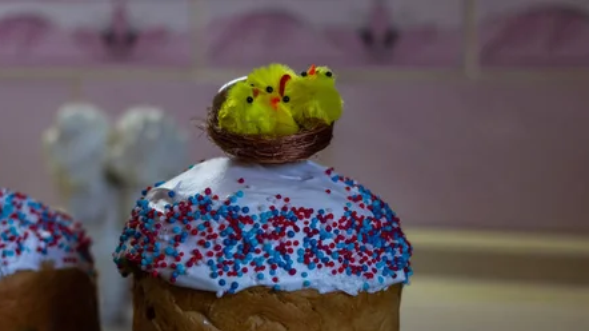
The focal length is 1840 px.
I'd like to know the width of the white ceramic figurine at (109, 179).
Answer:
Roughly 7.4 cm
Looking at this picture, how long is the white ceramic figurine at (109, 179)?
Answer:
Roughly 11.7 cm
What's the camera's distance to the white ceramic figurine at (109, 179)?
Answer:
Roughly 102.5 cm
